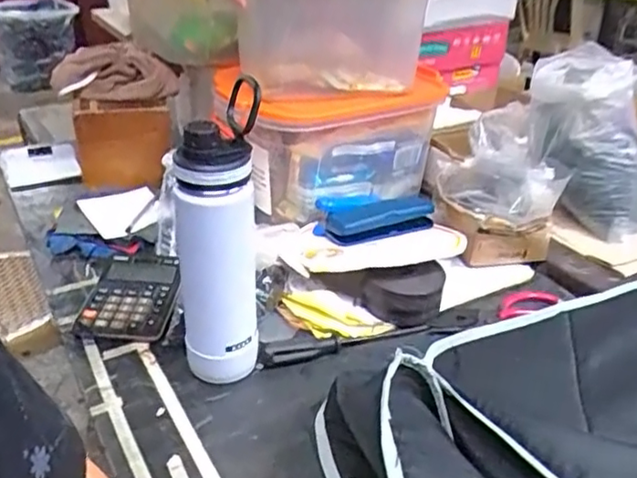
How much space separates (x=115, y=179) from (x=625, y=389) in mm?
775

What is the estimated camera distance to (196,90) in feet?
3.72

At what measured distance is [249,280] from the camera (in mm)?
603

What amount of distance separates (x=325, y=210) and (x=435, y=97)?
1.042 ft

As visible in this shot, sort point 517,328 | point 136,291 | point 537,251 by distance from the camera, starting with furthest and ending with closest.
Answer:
1. point 537,251
2. point 136,291
3. point 517,328

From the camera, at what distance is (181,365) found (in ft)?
2.18

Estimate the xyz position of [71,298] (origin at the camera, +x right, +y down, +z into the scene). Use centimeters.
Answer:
(-31.0, 7.5, 77.2)

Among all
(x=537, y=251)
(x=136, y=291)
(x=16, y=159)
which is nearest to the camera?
(x=136, y=291)

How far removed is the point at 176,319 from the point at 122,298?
0.266ft

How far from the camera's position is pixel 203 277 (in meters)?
0.59

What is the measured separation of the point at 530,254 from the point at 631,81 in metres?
0.27

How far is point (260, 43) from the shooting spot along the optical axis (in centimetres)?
88.2

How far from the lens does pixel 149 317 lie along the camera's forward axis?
0.72m

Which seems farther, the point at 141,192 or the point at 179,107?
the point at 179,107

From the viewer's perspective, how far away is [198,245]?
573 millimetres

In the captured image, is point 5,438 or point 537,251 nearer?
point 5,438

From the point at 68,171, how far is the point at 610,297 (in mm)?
908

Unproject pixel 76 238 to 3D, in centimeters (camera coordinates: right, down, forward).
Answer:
(-34.1, -0.1, 86.5)

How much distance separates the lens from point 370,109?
33.37 inches

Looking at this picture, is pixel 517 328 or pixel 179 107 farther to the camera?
pixel 179 107

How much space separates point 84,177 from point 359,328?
1.797 feet

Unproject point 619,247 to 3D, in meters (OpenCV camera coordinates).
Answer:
(0.427, 0.012, 0.872)

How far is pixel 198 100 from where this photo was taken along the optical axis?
1.14 metres
